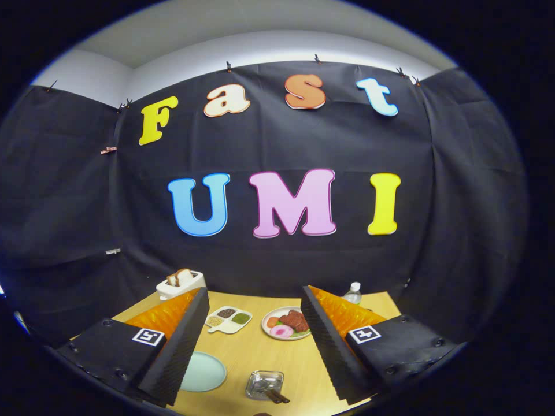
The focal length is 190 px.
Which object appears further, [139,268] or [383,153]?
[139,268]

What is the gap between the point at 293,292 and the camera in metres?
0.819

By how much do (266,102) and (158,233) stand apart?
941 millimetres

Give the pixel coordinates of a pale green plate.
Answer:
(206, 372)

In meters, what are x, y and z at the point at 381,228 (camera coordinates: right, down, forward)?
(0.483, 0.102, 0.780)

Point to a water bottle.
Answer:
(354, 293)

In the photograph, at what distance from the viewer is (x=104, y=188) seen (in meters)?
0.790

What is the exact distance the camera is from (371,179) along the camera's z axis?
0.762m

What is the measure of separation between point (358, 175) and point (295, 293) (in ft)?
2.237

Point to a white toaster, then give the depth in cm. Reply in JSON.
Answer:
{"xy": [173, 291], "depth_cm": 55.6}

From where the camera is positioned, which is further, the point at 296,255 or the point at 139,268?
the point at 139,268

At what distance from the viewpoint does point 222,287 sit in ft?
2.784

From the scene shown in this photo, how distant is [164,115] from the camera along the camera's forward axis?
80.7cm

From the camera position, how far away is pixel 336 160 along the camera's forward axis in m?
0.763

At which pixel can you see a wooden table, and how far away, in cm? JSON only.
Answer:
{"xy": [252, 352], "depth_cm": 40.3}

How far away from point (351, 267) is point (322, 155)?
59.2 centimetres

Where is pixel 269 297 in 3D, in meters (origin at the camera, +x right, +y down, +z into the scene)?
(-0.029, 0.468, 0.773)

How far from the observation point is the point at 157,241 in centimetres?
86.7

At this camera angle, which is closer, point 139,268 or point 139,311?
point 139,311

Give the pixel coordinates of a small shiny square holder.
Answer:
(263, 383)

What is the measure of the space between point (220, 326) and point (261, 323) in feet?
0.495

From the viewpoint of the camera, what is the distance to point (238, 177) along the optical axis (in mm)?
791
